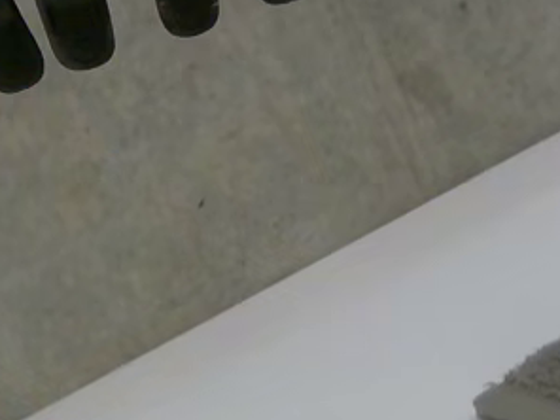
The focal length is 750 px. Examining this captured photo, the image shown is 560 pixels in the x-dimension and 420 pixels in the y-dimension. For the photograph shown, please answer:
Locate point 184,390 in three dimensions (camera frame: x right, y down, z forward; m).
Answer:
(-0.072, 0.137, 0.555)

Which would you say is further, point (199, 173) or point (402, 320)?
point (199, 173)

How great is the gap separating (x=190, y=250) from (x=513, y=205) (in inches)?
11.39

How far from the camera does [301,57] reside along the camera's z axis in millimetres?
694

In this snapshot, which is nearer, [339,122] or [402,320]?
[402,320]

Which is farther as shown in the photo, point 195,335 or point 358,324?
point 195,335

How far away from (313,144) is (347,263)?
12.0 cm

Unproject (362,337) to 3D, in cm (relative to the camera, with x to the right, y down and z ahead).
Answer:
(5.7, 8.8, 50.5)

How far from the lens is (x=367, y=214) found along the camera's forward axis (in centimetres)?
71.6

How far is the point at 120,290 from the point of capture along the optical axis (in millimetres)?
679

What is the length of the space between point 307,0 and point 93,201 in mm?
264

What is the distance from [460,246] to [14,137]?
388mm

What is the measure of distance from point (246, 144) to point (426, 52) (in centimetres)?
19.3

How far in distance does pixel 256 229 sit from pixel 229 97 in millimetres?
123

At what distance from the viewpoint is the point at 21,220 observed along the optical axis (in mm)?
659

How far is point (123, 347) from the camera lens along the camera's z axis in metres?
0.683

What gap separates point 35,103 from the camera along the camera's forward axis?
2.147 ft

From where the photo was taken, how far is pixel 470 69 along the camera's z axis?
724 millimetres

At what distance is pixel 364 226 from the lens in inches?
28.18

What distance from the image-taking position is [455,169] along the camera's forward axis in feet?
2.391

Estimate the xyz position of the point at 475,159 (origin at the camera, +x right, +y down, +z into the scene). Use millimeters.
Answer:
(193, -49, 732)
